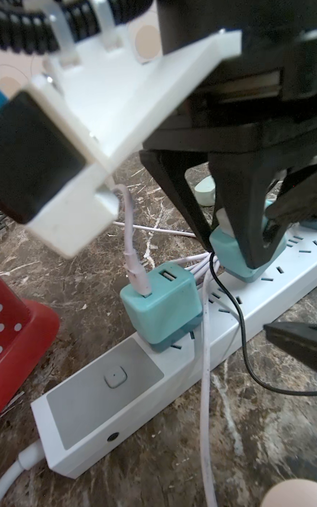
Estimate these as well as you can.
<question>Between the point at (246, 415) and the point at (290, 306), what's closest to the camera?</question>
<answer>the point at (246, 415)</answer>
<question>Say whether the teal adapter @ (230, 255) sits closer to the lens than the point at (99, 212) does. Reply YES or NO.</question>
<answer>NO</answer>
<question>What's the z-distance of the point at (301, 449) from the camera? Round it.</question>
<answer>Maybe 13 centimeters.</answer>
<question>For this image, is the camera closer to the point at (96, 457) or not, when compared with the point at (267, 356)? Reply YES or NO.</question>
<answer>YES</answer>
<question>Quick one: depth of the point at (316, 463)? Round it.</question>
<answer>Maybe 12 centimeters.</answer>
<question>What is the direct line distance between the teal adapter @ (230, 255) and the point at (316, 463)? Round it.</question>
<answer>Best guess: 12 centimeters.</answer>
